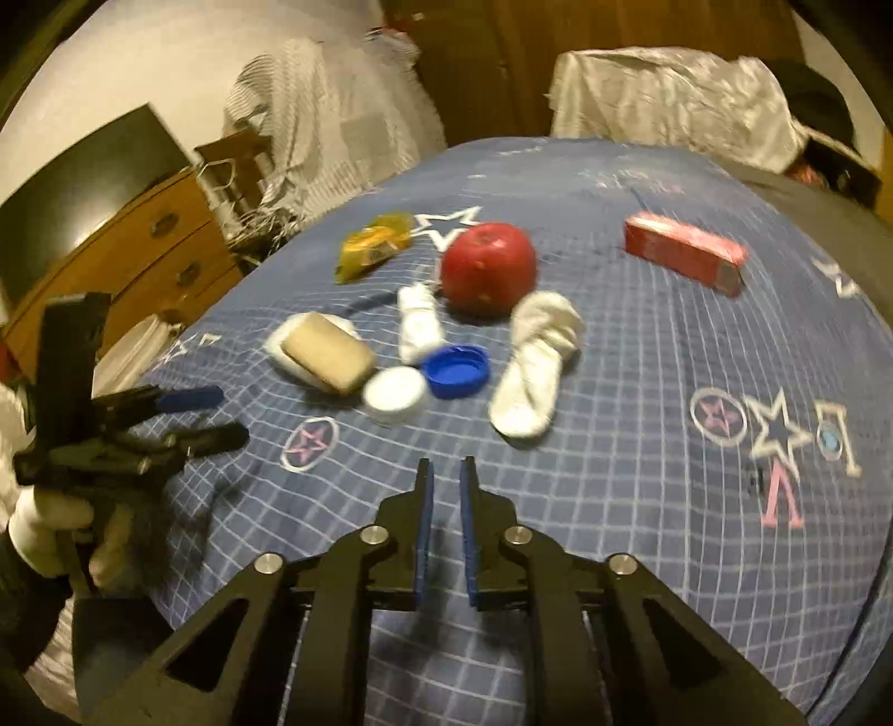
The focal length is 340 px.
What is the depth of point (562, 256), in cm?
30.9
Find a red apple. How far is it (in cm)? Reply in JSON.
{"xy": [489, 268], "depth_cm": 22.9}
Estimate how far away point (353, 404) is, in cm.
21.4
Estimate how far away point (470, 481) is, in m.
0.108
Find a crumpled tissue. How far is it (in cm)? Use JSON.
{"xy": [422, 321], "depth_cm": 23.3}
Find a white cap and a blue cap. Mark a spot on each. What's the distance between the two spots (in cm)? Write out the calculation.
White cap: pixel (394, 391), depth ~ 19.9 cm
Blue cap: pixel (455, 372), depth ~ 21.0 cm
Offset across the image ~ 3.8 cm
Depth offset = 21.0 - 19.9 = 1.1 cm
Distance = sqrt(offset across the image**2 + depth offset**2) = sqrt(3.8**2 + 1.1**2) = 4.0 cm
